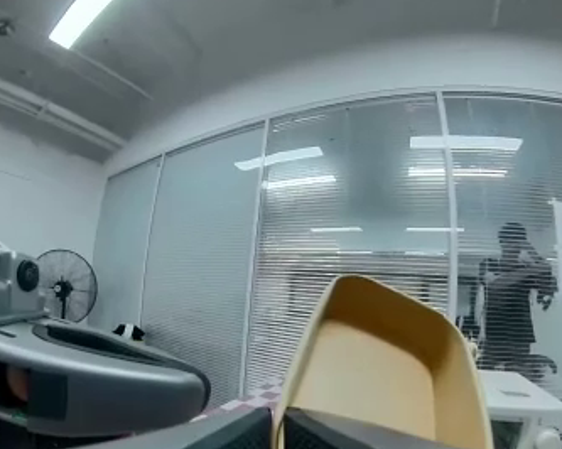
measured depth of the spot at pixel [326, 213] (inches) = 54
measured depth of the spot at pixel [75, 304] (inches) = 82
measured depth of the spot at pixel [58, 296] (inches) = 77
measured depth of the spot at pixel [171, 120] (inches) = 93
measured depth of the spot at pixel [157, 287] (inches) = 72
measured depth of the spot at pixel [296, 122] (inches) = 65
